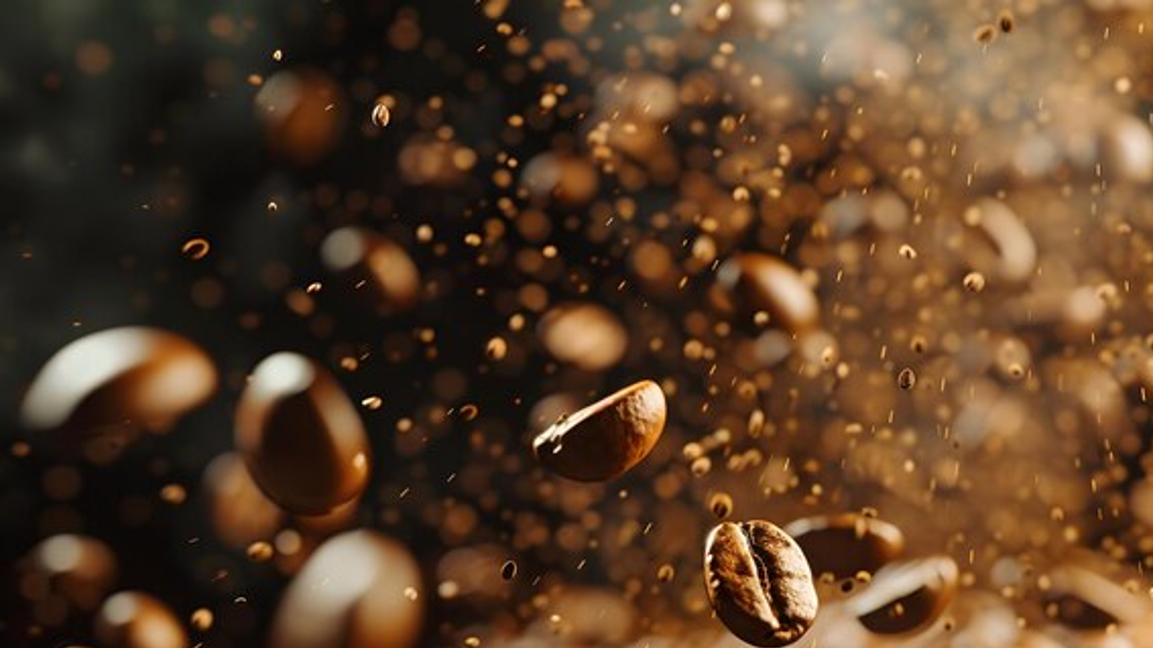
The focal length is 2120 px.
Q: I'd like to know the width of the roasted coffee bean seen at (118,386).
A: 0.7 cm
Q: what is distance of the roasted coffee bean seen at (118,386) to the camera
A: 12.3 cm
Q: How long would the roasted coffee bean seen at (118,386) be if I held it up to a ruler?
A: 1.1 cm
